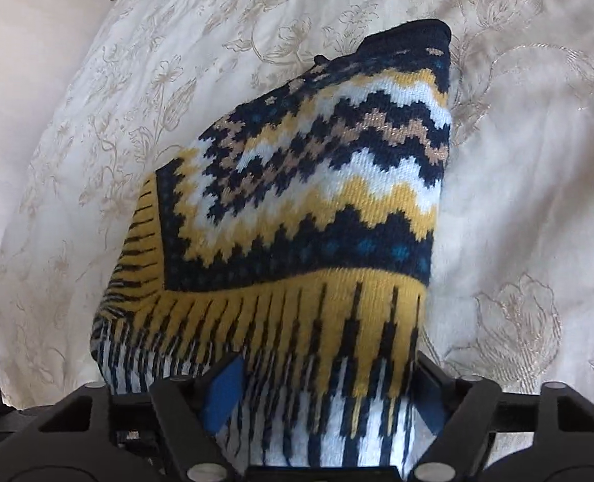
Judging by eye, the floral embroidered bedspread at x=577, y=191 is 14.3 cm from the camera.
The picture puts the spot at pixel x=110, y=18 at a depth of 76.8 cm.
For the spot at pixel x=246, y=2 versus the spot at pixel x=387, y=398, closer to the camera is the spot at pixel x=387, y=398.
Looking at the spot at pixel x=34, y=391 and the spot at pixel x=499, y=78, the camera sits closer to the spot at pixel x=499, y=78.
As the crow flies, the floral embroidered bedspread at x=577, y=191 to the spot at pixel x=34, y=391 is 67.3 cm.
